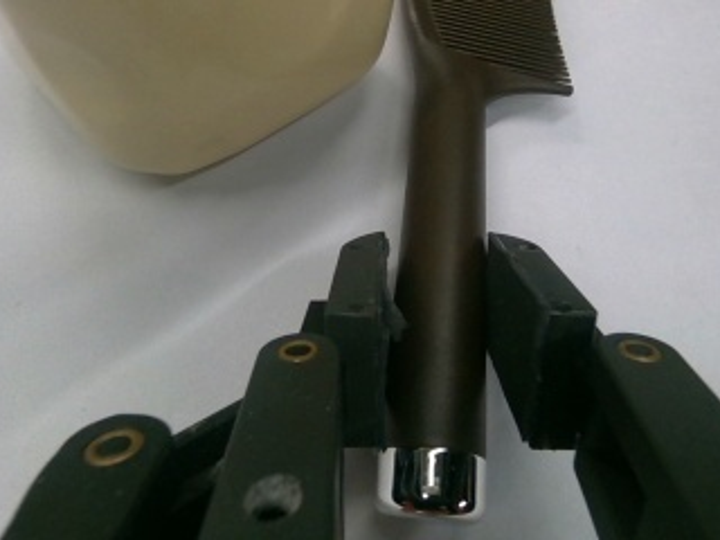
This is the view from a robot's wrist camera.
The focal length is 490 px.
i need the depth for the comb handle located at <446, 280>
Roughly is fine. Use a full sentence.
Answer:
The comb handle located at <446, 280> lies at roughly 9 cm from the camera.
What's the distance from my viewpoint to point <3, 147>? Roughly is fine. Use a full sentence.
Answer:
From the look of it, point <3, 147> is 13 cm from the camera.
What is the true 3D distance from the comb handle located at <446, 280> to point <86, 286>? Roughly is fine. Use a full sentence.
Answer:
In the real scene, the comb handle located at <446, 280> and point <86, 286> are separated by 8 cm, point to point.
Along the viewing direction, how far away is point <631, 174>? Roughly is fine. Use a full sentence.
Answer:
Point <631, 174> appears at a camera distance of 14 cm.
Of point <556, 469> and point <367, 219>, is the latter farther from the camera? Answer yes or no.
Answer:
yes
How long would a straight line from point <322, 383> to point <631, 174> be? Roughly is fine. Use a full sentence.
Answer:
Point <322, 383> and point <631, 174> are 12 cm apart.
